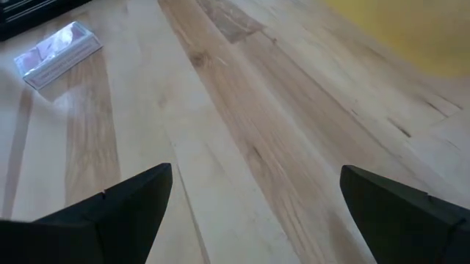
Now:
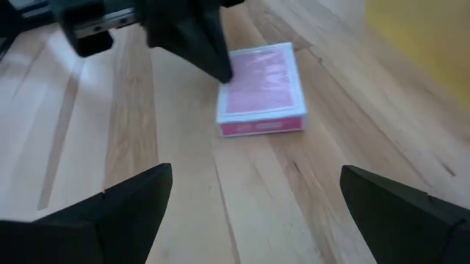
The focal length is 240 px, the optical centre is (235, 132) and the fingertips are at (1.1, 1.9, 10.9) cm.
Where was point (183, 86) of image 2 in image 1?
[139, 87]
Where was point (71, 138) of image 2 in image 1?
[28, 161]
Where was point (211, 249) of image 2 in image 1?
[180, 253]
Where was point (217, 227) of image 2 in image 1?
[183, 229]
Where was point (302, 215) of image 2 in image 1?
[266, 201]
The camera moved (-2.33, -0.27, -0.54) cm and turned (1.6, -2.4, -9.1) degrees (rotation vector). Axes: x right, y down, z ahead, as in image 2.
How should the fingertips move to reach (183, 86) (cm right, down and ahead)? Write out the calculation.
In image 1: (139, 87)
Lens distortion: small
With the camera's turn undone = (139, 87) rotated by (-1.6, 2.4, 9.1) degrees = (159, 81)
Parallax in x = 159 - 183 = -24 px
Pixels from centre = 159 - 235 = -76 px
Depth = (focal length * move right - pixels from centre * move ahead) / parallax = (240 * (-2.33) - (-76) * (-0.54)) / (-24) = (-559.2 - 41.04) / (-24) = -600.24 / (-24) = 25.0 cm
Right of the camera = (x - centre x) * depth / focal length = (183 - 235) * 25.0 / 240 = -5.4 cm
Down from the camera = (y - centre y) * depth / focal length = (86 - 132) * 25.0 / 240 = -4.8 cm
Offset = (right, down, depth) - fingertips = (-5.4, -4.8, 25.0) - (1.1, 1.9, 10.9) = (-6.5, -6.7, 14.1) cm
Between the fingers? no
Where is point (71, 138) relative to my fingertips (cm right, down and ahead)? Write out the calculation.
In image 1: (28, 161)
Lens distortion: small
With the camera's turn undone = (28, 161) rotated by (-1.6, 2.4, 9.1) degrees = (42, 135)
Parallax in x = 42 - 71 = -29 px
Pixels from centre = 42 - 235 = -193 px
Depth = (focal length * move right - pixels from centre * move ahead) / parallax = (240 * (-2.33) - (-193) * (-0.54)) / (-29) = (-559.2 - 104.22) / (-29) = -663.42 / (-29) = 22.9 cm
Right of the camera ≈ -15.8 cm
Down from the camera ≈ 0.6 cm
Offset = (right, down, depth) - fingertips = (-15.8, 0.6, 22.9) - (1.1, 1.9, 10.9) = (-16.9, -1.3, 12.0) cm
Between the fingers? no
